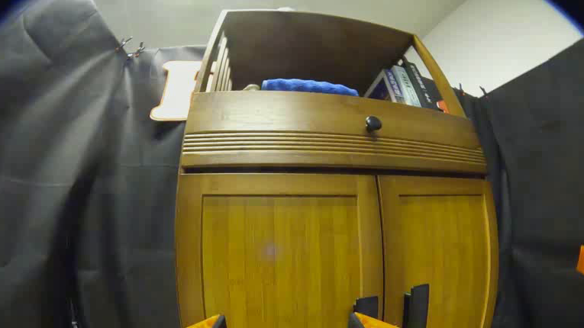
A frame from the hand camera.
### How far back from the lens is the spot at (204, 149)?
309 millimetres

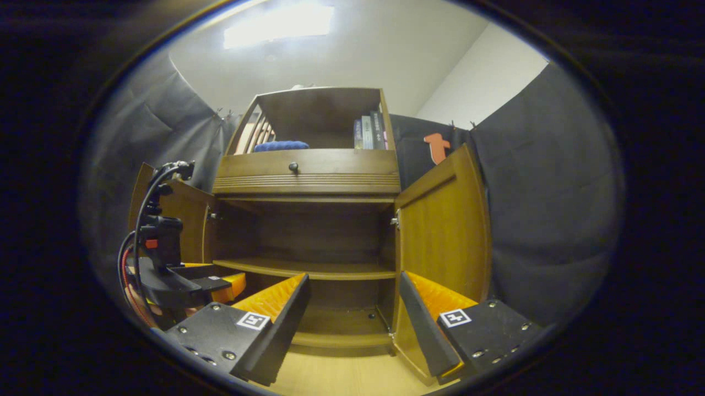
### How far back from the lens is the spot at (314, 298)?
713 millimetres

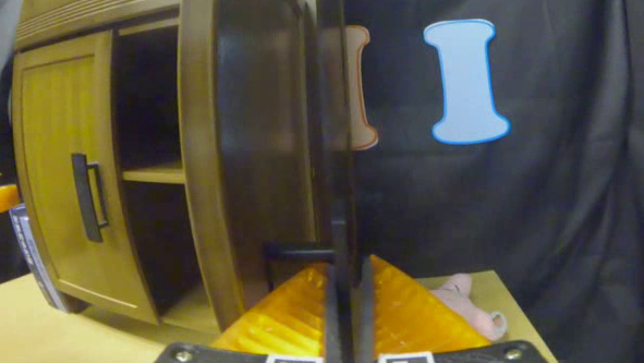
### How far back from the lens is the spot at (640, 160)?
574 millimetres

